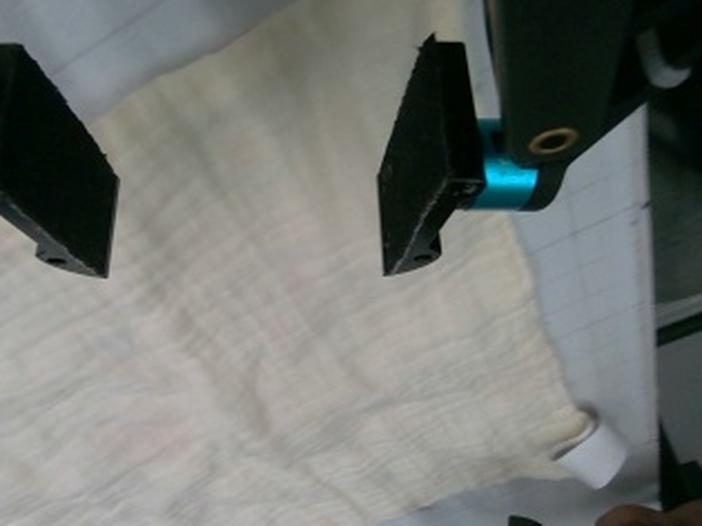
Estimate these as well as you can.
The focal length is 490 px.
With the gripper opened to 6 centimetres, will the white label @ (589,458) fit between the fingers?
Yes
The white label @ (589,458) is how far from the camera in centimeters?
26 centimetres
